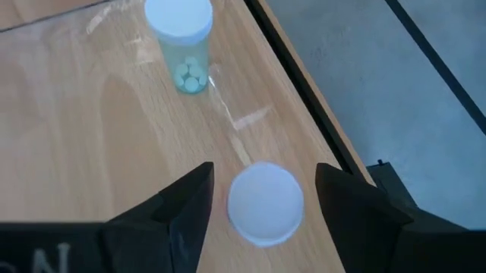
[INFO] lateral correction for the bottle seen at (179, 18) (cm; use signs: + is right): -3.5
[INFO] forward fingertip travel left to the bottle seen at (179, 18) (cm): 1.0
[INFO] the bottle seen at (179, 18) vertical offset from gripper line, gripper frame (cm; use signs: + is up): +6.4
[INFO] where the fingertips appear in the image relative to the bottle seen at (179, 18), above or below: below
